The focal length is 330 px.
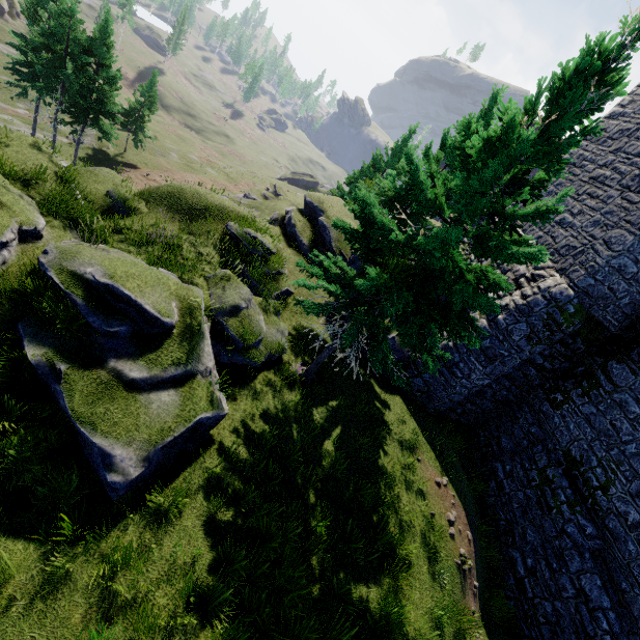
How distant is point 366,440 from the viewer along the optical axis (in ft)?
38.1

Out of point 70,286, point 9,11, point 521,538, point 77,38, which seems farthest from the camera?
point 9,11

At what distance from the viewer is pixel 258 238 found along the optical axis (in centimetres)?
1593

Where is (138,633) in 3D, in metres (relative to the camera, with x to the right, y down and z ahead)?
(-3.23, 5.57, 5.86)

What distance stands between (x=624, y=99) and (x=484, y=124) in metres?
9.54

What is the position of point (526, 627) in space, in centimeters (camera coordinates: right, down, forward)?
(731, 1088, 1166)

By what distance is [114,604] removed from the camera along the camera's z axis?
237 inches

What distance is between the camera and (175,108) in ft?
260

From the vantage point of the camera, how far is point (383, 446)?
40.3 ft

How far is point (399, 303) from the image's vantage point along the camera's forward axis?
8.00 m

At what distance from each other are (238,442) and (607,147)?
21548 millimetres

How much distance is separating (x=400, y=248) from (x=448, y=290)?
2070 mm

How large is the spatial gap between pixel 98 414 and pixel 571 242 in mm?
18916

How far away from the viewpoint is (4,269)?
8.08 meters

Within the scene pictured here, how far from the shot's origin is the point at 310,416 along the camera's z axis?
11708mm

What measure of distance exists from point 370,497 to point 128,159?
47546 mm

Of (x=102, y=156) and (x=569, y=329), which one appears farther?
(x=102, y=156)

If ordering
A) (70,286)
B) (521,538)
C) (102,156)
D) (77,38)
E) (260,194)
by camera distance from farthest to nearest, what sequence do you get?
(260,194), (102,156), (77,38), (521,538), (70,286)

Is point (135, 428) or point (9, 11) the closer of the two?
point (135, 428)

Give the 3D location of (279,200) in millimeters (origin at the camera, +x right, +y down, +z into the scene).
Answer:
(-5672, -16646, 46484)

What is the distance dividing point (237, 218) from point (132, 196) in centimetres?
487

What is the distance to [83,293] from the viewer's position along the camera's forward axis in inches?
314

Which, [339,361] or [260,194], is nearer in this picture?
[339,361]
